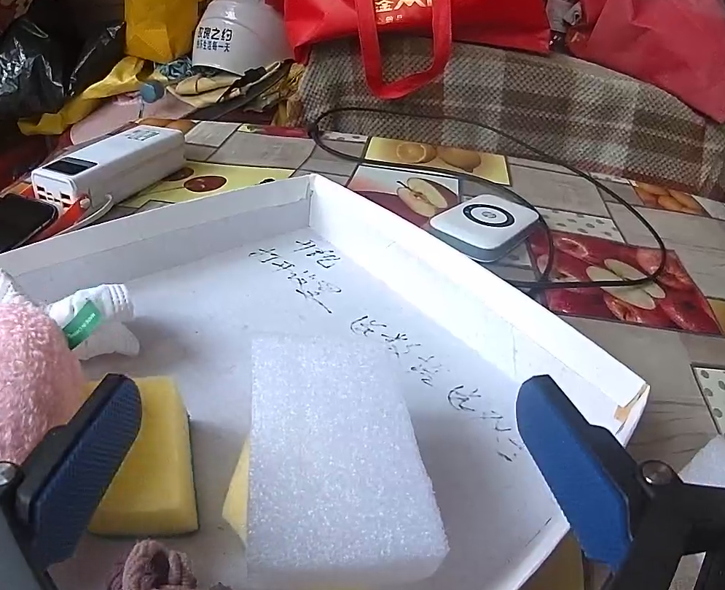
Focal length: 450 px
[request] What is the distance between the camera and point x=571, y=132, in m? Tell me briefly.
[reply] Its depth is about 0.546m.
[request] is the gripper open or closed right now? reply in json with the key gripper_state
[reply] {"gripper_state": "open"}
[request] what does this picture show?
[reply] it shows a gripper over a white tray with a foam block and other soft items in it, on a cluttered table with a fruit print.
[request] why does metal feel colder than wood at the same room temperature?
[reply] metal conducts heat away from your skin faster than wood does.
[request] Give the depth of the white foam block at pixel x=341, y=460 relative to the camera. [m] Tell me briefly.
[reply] Roughly 0.119m from the viewpoint.
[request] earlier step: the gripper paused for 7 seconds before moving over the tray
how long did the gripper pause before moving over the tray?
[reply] 7 seconds
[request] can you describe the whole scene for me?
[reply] a gripper with blue pads is reaching over a shallow white tray holding a white foam block, a yellow sponge and some soft fabric items. the tray sits on a table with a fruit-patterned cover, next to a white power bank and a small white device with a black cable nearby. behind it there are red bags, a white hard hat and a pile of cloth and plastic bags.
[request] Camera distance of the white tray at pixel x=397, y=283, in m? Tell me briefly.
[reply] Looks like 0.258m.
